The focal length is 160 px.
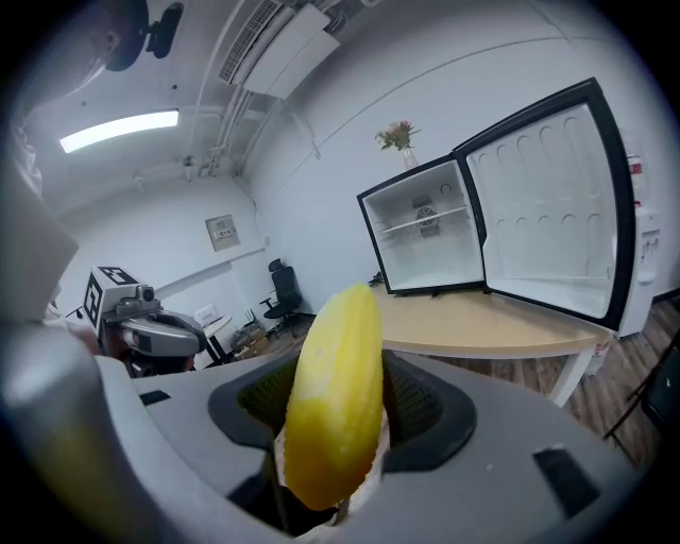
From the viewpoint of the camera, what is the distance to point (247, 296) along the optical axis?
2.415m

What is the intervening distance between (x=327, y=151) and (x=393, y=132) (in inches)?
43.32

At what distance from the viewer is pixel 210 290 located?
2.014 metres

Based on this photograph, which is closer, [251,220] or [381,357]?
[381,357]

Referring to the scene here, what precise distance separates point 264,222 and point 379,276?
2.367 metres

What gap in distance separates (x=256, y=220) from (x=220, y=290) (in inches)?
54.42

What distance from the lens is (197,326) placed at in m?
0.150

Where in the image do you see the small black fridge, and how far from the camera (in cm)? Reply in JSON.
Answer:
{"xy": [428, 239], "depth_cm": 71.6}

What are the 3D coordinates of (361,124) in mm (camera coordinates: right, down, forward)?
(174, -1292, 1107)

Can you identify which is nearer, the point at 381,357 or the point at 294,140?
the point at 381,357

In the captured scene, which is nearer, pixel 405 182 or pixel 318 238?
pixel 405 182

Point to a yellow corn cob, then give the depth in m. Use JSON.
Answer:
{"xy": [335, 393], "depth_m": 0.078}

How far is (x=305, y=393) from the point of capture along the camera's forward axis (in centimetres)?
8.0

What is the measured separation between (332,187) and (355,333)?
67.38 inches

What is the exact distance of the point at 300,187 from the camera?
1.794 metres

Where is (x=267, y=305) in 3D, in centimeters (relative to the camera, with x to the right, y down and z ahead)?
(-131.0, 58.0, 264.1)

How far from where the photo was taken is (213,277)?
2.059 metres

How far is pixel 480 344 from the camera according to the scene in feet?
0.969

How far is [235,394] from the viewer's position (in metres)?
0.049

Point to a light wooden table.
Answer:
(500,329)
